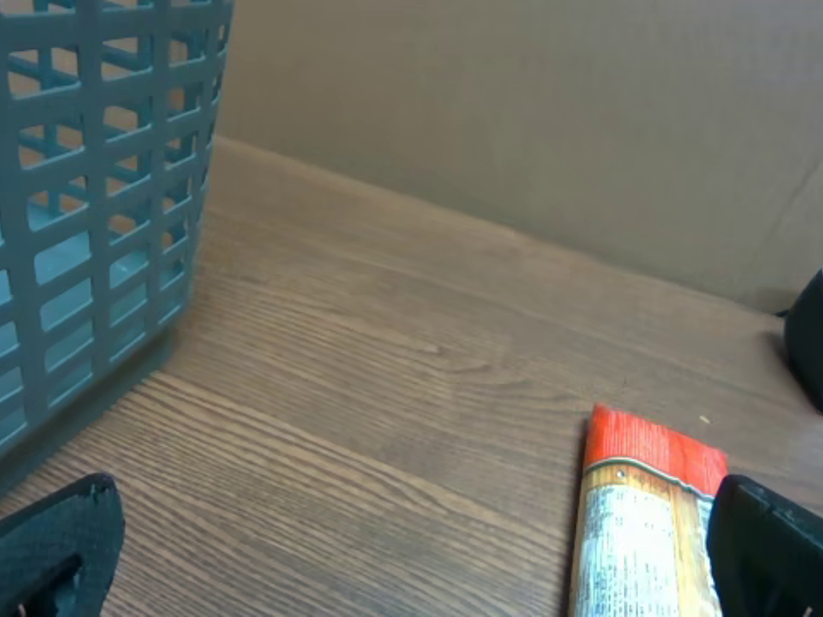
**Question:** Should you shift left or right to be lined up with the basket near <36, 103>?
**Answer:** left

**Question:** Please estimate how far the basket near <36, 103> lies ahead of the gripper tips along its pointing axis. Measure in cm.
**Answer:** 11.2

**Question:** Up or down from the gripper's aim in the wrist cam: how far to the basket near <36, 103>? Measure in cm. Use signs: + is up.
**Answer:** 5.4

